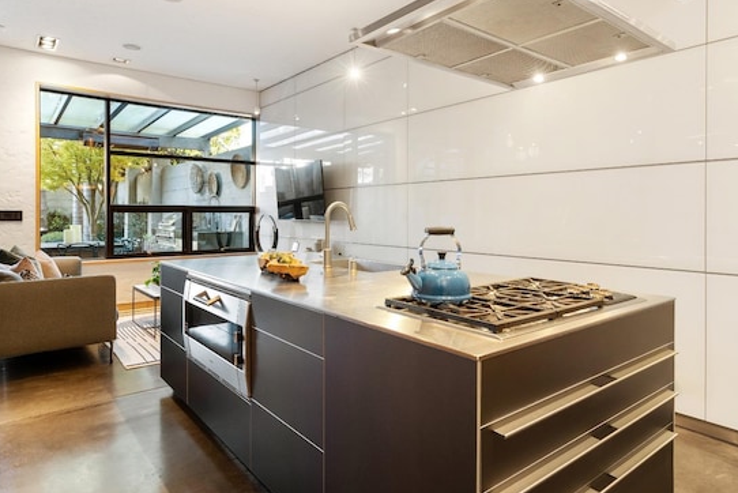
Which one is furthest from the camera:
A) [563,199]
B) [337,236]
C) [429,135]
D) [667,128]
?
[337,236]

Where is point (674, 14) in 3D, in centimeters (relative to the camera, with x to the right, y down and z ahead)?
(176, -134, 270)

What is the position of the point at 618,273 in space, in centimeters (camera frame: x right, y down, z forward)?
(160, 17, 302)

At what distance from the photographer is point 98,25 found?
4744mm

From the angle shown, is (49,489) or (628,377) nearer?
(628,377)

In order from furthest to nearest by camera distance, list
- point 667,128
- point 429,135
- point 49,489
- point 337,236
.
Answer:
point 337,236
point 429,135
point 667,128
point 49,489

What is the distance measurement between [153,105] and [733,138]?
6.39 metres

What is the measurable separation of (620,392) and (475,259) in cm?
248

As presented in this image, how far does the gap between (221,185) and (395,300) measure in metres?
6.12

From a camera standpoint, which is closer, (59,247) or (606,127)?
(606,127)

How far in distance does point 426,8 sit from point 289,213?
4.95 meters

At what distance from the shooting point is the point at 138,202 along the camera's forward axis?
6454 mm

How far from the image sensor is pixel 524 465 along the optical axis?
47.6 inches

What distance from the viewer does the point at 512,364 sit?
1.17 meters

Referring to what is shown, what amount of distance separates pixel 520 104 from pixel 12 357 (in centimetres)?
455

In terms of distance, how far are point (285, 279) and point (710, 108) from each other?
248cm

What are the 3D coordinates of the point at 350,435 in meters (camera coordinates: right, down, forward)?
(-0.06, 0.59, 1.49)

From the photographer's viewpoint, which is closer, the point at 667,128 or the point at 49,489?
the point at 49,489

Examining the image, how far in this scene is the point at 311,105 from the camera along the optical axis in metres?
6.08

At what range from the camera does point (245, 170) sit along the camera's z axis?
7.37m

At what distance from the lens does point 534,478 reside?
121 cm

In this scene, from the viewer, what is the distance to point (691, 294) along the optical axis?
2.70 metres

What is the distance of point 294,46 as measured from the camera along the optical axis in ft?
17.4
